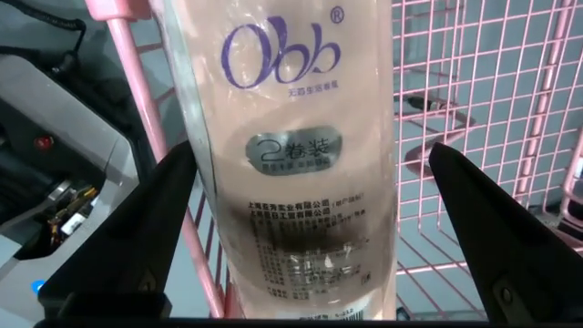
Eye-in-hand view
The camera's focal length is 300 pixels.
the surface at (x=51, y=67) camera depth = 57.1 cm
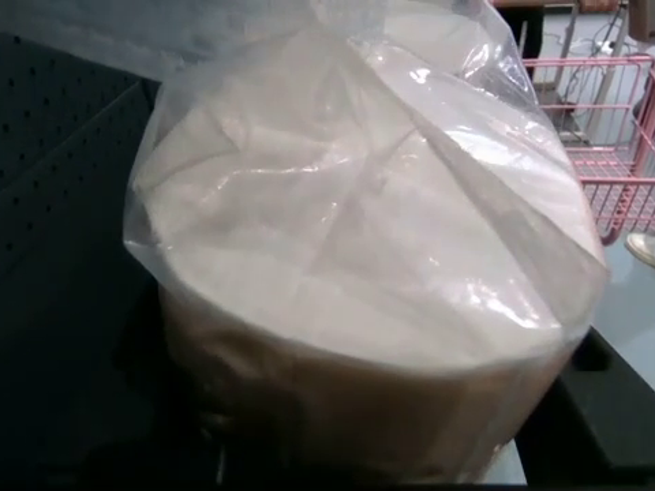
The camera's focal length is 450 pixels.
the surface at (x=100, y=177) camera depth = 44.2 cm
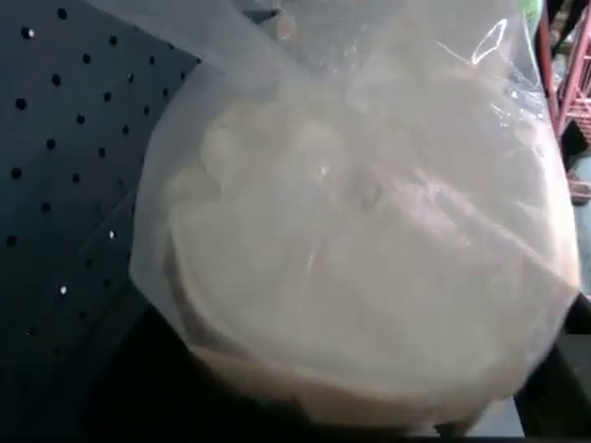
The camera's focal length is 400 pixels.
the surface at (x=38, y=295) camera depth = 24.6 cm
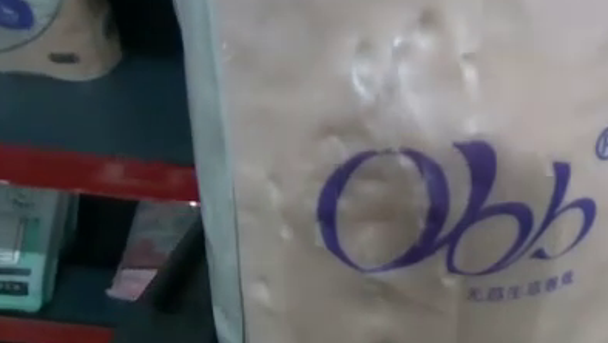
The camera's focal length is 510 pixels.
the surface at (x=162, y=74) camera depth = 54.7 cm
